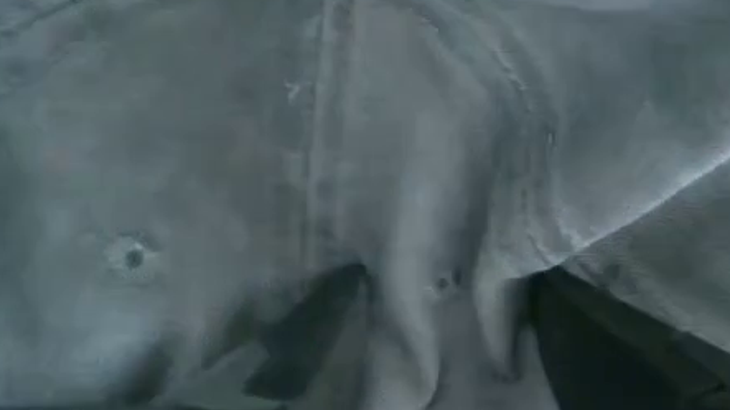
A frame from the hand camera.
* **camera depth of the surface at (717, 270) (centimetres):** 9.1
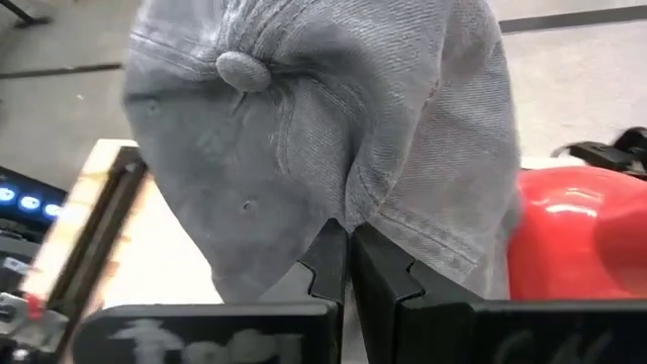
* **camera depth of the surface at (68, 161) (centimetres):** 224.1
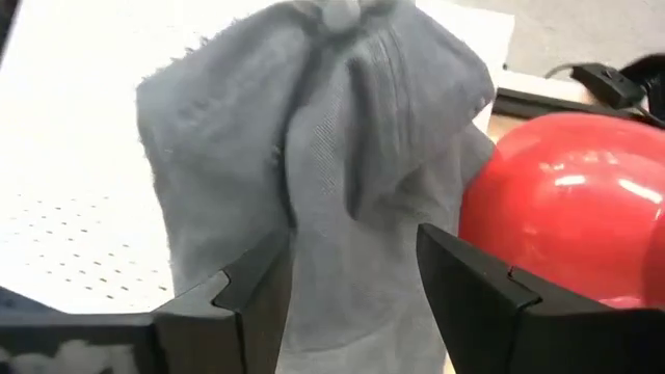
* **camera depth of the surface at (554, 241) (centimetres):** 13.2
